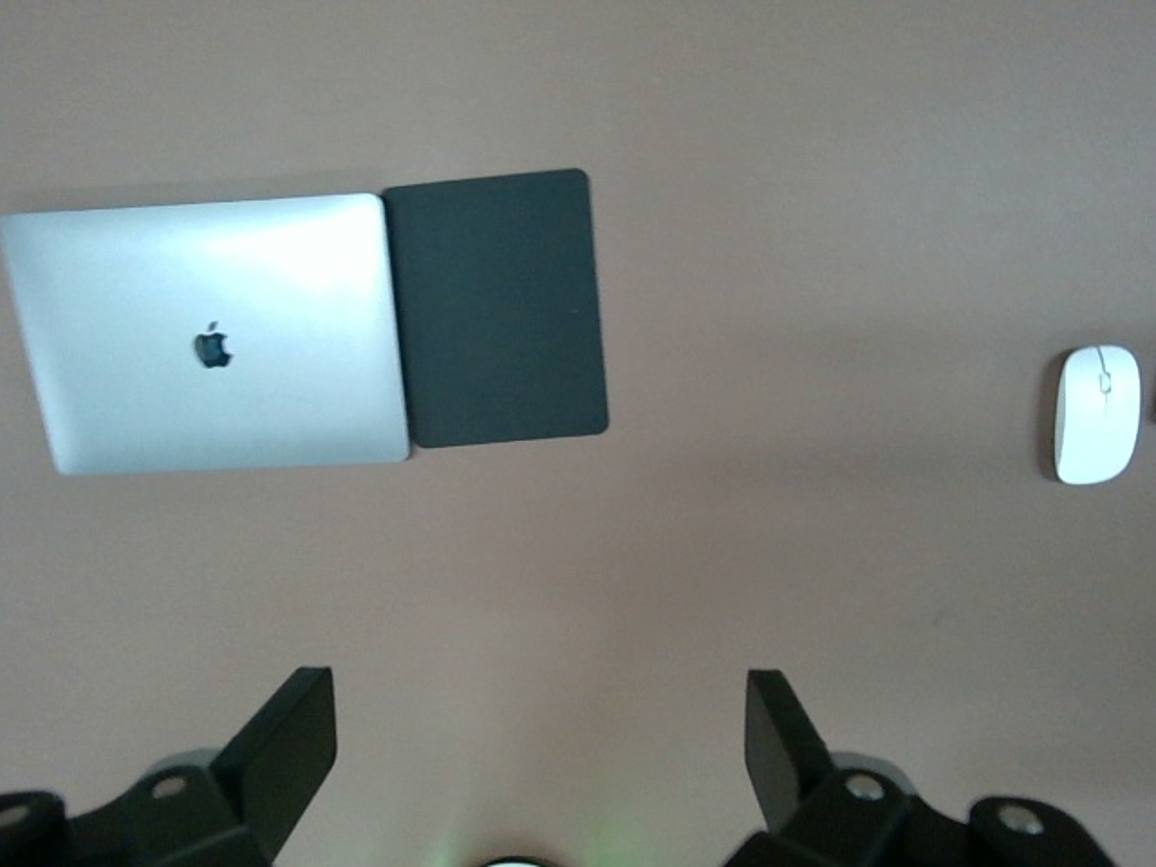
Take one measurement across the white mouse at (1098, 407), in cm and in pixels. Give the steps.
True span ≈ 11.0 cm
Endpoints: (1098, 347), (1098, 481)
Span in pixels = 481 - 347 = 134 px
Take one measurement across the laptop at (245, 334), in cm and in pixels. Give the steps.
True span ≈ 30.5 cm
Endpoints: (28, 348), (396, 326)
Span in pixels = sqrt((396 - 28)^2 + (348 - 326)^2) = 369 px
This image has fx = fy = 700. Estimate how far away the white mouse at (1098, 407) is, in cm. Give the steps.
Depth = focal length * true span / span in pixels = 700 * 11.0 / 134 = 57.5 cm
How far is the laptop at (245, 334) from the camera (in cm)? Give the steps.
Depth = focal length * true span / span in pixels = 700 * 30.5 / 369 = 57.9 cm
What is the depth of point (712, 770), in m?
0.655
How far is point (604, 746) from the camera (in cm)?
65.1
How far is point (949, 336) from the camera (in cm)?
55.6
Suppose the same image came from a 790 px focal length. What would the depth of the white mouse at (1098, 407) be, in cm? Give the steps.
Depth = focal length * true span / span in pixels = 790 * 11.0 / 134 = 64.9 cm
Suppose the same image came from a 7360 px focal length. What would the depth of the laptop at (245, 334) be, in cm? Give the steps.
Depth = focal length * true span / span in pixels = 7360 * 30.5 / 369 = 608.3 cm
